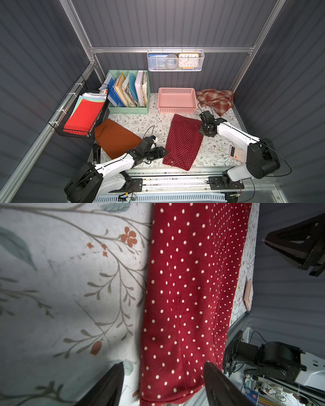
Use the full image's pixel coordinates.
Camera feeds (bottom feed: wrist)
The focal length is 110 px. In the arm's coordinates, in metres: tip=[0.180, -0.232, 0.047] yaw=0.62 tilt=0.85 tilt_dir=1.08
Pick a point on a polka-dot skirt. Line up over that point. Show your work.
Polka-dot skirt: at (184, 290)
Going straight down, the gripper lands at: (141, 355)
Error right in the image ≈ 0.061 m
Error up in the image ≈ 0.060 m
Image right, in the arm's axes = (cos(yaw), sin(yaw)) = (cos(0.62), sin(0.62)) = (0.814, 0.581)
Image up, in the arm's axes = (-sin(yaw), cos(yaw)) = (-0.581, 0.814)
Move = error right × image right + error up × image up = 0.061 × (0.814, 0.581) + 0.060 × (-0.581, 0.814) = (0.015, 0.084) m
New position = tip + move = (0.180, -0.232) + (0.015, 0.084) = (0.195, -0.148) m
Distance to move = √(0.015² + 0.084²) = 0.085 m
Lined up to begin with (within 0.02 m)? 0.085 ≥ 0.02, so no
